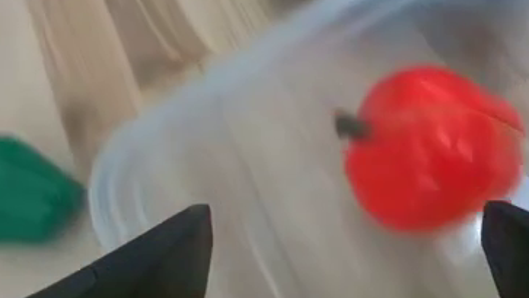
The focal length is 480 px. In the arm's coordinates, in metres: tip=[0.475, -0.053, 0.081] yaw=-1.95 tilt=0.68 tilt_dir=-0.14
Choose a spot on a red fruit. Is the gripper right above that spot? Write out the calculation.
Red fruit: pixel (436, 135)
Spot straight below the gripper: (370, 248)
Offset right in the picture ≈ 0.025 m
Offset up in the picture ≈ 0.030 m
Picture right, in the arm's axes = (cos(yaw), sin(yaw)) = (cos(-1.95), sin(-1.95)) = (-0.370, -0.929)
Picture up, in the arm's axes = (-sin(yaw), cos(yaw)) = (0.929, -0.370)
Move = offset right * picture right + offset up * picture up = 0.025 * (-0.370, -0.929) + 0.030 * (0.929, -0.370) = (0.019, -0.034) m
Goal = tip + move = (0.475, -0.053) + (0.019, -0.034) = (0.494, -0.087) m
Length of the move = sqrt(0.019^2 + (-0.034)^2) = 0.039 m
Lined up (within 0.02 m)? 0.039 >= 0.02, so no
